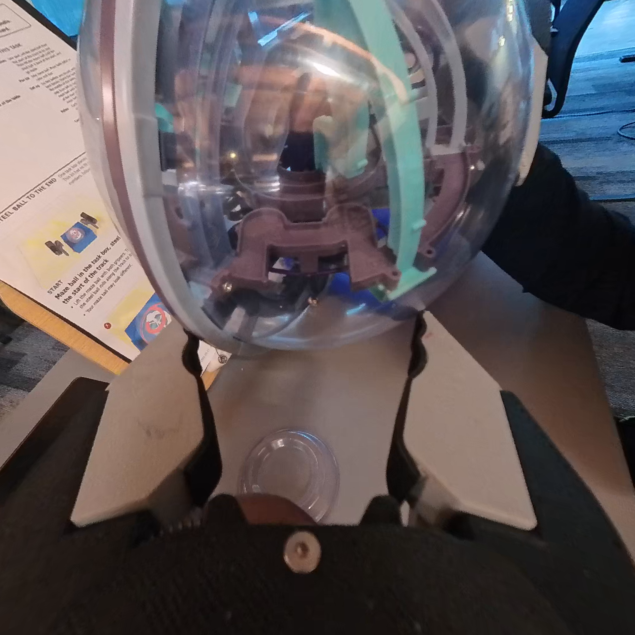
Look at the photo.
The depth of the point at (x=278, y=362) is 431 millimeters.
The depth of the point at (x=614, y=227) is 325 millimeters.
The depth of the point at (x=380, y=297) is 98 millimeters.
